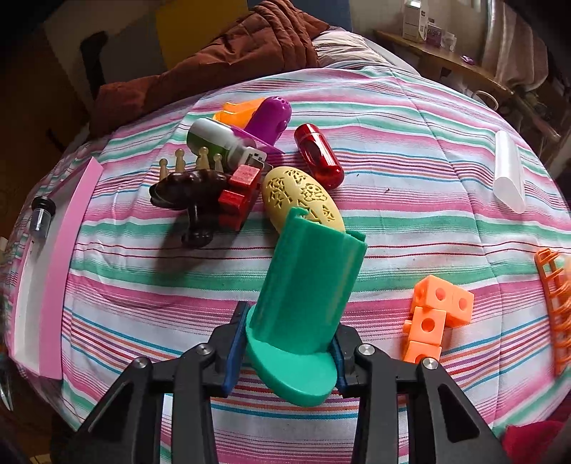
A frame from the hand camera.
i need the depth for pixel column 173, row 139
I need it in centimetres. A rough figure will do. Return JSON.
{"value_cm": 23}

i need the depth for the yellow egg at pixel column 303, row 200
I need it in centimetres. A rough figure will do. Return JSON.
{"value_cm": 13}

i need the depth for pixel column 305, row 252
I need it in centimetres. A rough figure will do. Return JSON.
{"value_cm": 8}

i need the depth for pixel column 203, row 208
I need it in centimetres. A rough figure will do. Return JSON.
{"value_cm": 14}

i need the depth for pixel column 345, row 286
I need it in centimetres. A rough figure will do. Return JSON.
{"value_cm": 8}

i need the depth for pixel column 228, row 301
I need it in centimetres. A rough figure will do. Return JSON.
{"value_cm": 14}

